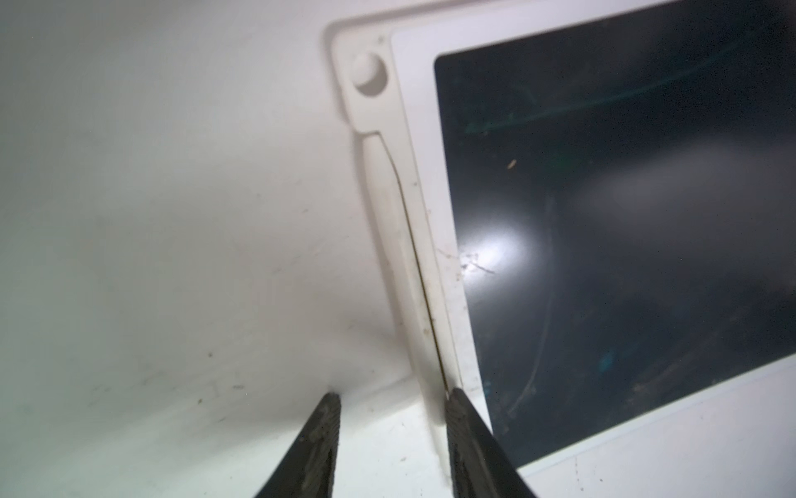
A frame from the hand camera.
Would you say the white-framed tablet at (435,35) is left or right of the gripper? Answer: right
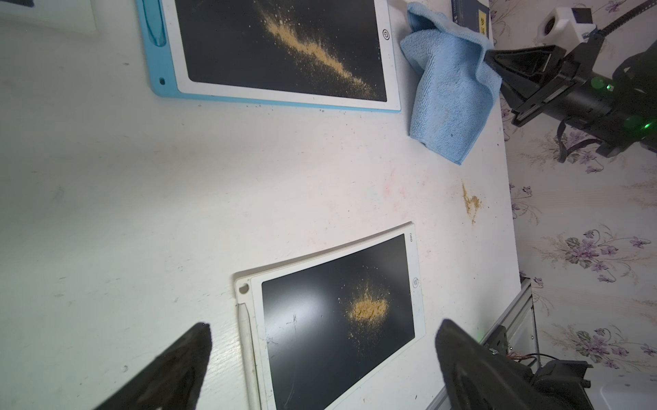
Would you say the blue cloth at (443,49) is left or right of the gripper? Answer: right
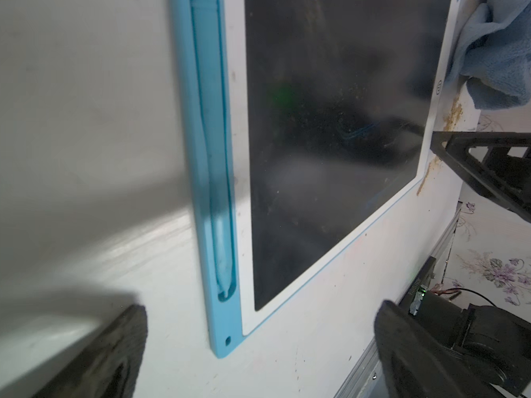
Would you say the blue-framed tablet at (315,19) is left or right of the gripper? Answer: right
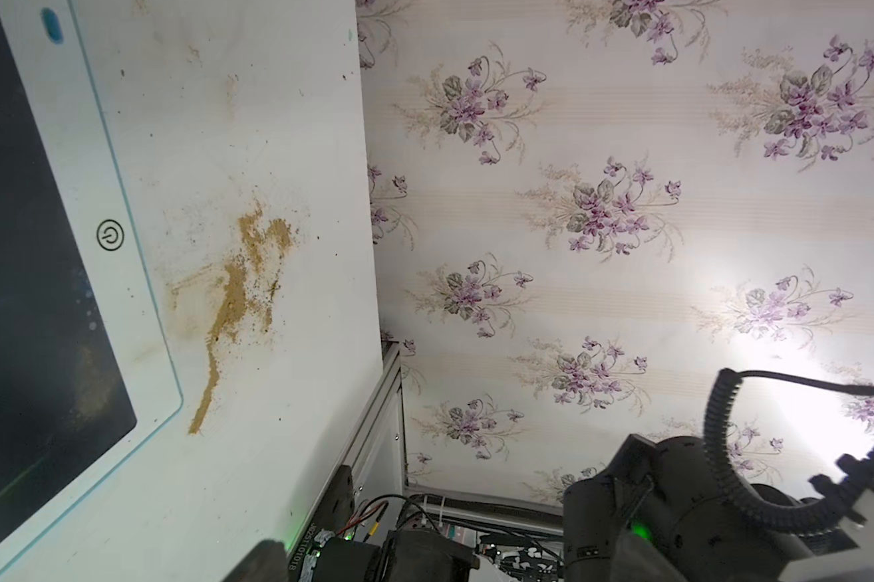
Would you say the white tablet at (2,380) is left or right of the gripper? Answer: left
